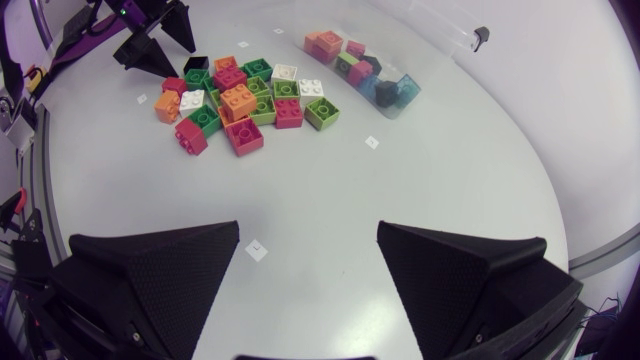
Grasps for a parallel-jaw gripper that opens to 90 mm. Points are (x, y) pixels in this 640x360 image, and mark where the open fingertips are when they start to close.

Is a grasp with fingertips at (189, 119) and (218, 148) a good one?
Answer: No

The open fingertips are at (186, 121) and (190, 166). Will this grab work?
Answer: No

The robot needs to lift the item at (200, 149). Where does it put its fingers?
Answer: [[176, 156], [205, 129]]

